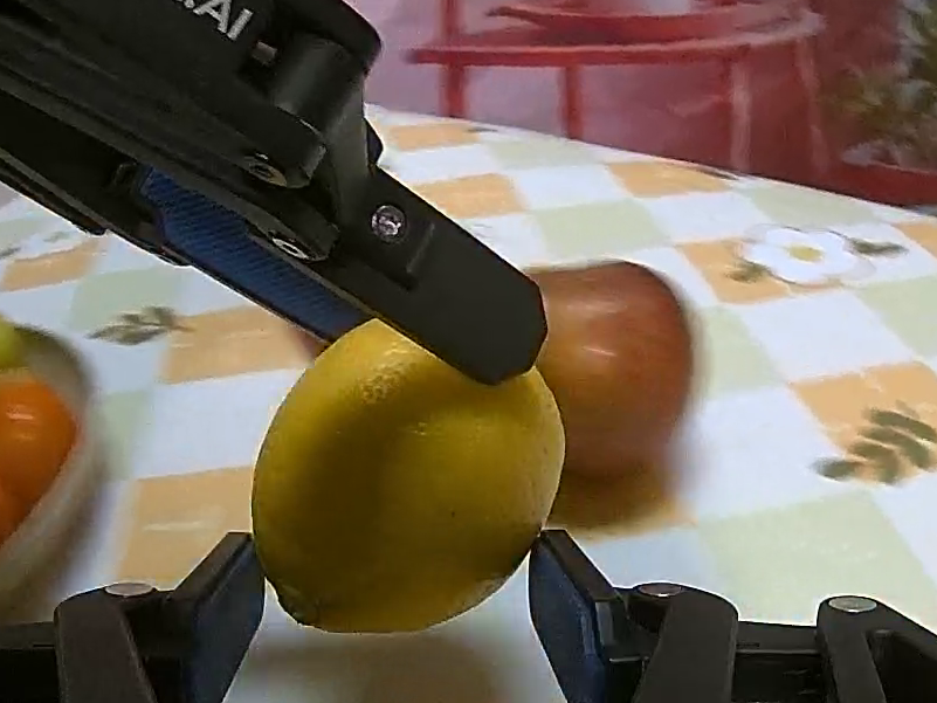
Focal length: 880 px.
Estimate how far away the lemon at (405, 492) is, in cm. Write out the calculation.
Real size ~ 4.6 cm
Endpoints: (262, 446), (536, 535)
Apparent size = sqrt((536 - 262)**2 + (535 - 446)**2) = 288 px
Distance = focal length * real size / apparent size = 880 * 4.6 / 288 = 14.1 cm
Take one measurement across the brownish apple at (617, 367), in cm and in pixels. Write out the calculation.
Real size ~ 5.8 cm
Endpoints: (609, 262), (625, 472)
Apparent size = sqrt((625 - 609)**2 + (472 - 262)**2) = 211 px
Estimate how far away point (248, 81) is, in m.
0.086
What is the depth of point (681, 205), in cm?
40.2
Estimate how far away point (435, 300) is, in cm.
13.0
